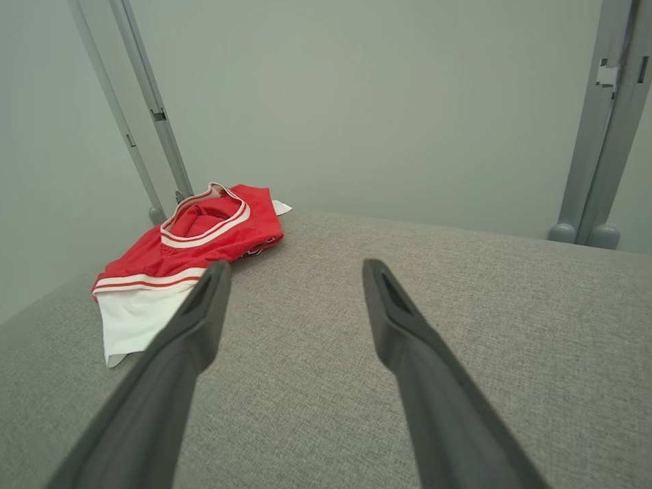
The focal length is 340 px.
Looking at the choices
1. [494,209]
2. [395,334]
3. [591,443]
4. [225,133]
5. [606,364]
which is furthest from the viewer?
[225,133]

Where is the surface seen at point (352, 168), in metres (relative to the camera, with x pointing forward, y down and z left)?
(0.677, -0.153, -0.051)

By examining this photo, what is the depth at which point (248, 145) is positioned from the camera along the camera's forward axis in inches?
29.52

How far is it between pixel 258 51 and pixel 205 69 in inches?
5.82

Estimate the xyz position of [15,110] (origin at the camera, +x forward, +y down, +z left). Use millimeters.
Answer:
(542, -254, 581)

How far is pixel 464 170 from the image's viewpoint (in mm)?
595

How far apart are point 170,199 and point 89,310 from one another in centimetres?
61.7

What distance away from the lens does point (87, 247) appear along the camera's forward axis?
67.1 centimetres

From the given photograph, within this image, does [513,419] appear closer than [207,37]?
Yes

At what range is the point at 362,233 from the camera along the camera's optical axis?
1.276ft

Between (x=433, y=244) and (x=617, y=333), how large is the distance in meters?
0.154

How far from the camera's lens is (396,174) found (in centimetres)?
64.7

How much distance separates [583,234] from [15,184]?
1.003m

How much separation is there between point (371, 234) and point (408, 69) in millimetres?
328

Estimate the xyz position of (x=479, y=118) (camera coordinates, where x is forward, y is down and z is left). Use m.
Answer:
(0.547, -0.197, -0.238)

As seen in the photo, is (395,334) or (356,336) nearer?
(395,334)

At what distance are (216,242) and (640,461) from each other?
1.089ft

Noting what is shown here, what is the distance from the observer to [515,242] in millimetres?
347

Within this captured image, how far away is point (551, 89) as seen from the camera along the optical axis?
49.3 centimetres

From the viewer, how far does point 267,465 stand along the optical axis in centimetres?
18.4

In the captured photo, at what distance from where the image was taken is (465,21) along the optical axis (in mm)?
490

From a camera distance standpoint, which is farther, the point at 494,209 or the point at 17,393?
the point at 494,209

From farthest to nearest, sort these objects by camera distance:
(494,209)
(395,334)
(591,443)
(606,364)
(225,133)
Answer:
(225,133), (494,209), (606,364), (591,443), (395,334)
